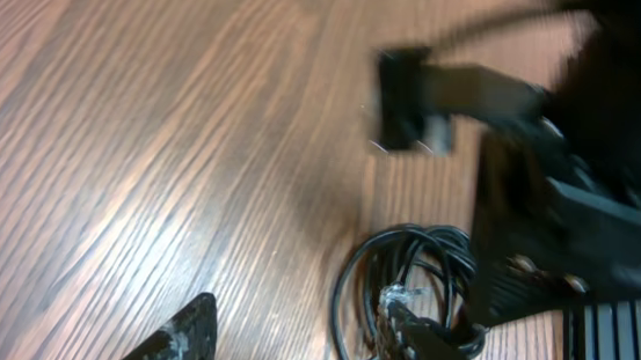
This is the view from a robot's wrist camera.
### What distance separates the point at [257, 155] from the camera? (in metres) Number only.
0.293

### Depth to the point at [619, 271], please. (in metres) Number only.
0.141

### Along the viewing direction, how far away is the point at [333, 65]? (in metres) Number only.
0.354

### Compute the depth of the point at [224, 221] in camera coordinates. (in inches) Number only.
10.4

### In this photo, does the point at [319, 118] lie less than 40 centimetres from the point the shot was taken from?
Yes.

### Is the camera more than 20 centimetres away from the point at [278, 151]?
Yes.

